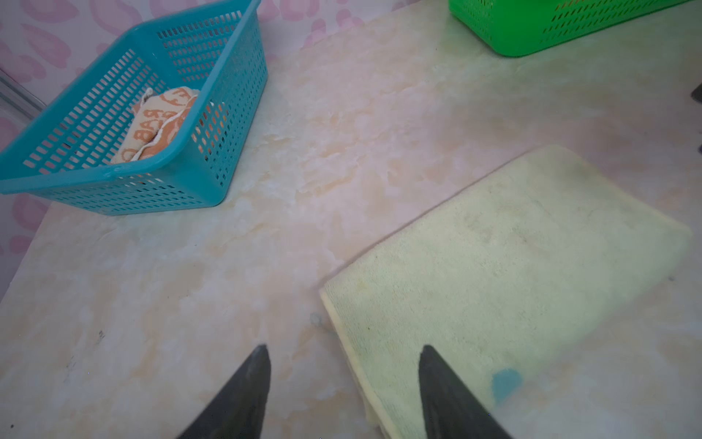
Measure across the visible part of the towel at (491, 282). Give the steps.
Real span ≈ 27.4 cm
Opposite edges: (358, 383), (617, 188)
Span in pixels = √((617 - 358)² + (383 - 188)²) = 324 px
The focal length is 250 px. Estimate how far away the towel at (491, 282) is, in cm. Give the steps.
Distance = focal length · real span / span in pixels = 250 · 27.4 / 324 = 21.1 cm
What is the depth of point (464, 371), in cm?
17.7
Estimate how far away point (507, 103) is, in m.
0.30
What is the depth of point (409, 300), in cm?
20.9
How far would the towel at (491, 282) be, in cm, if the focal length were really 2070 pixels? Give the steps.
Distance = focal length · real span / span in pixels = 2070 · 27.4 / 324 = 175.1 cm
